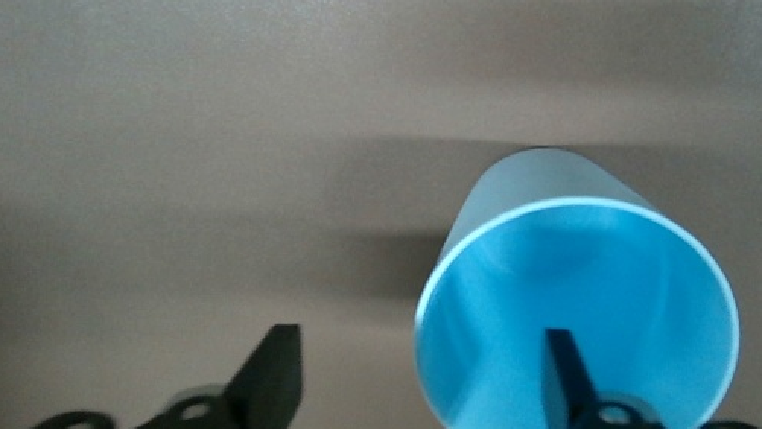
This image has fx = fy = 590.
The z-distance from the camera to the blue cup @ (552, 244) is 21.9 centimeters.
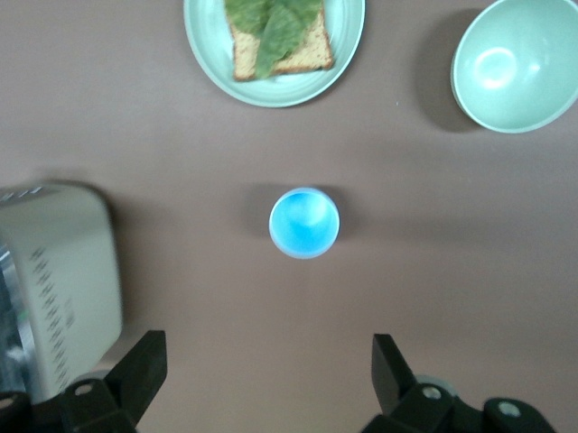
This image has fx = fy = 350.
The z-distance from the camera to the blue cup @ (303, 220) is 46.5 centimeters.
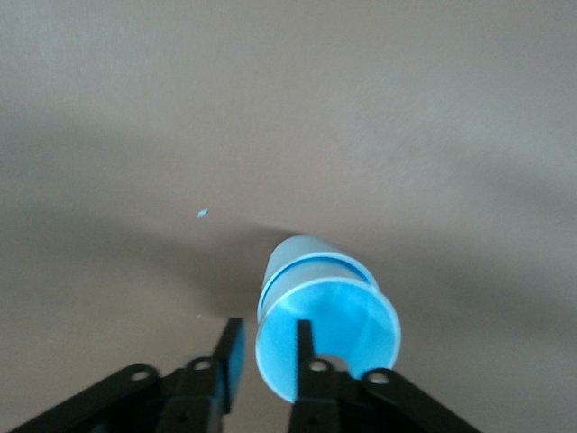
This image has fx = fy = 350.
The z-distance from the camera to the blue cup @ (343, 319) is 23.5 centimeters.
